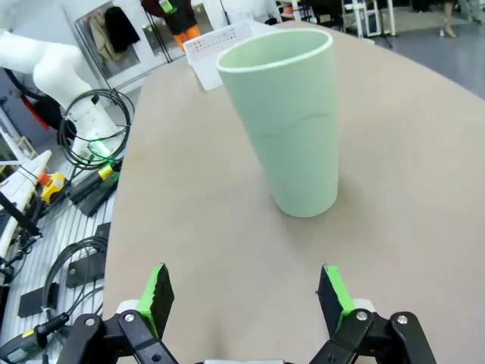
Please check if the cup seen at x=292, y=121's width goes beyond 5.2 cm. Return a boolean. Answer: true
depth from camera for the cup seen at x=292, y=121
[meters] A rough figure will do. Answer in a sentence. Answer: In camera coordinates, the cup seen at x=292, y=121 has a depth of 0.18 m.
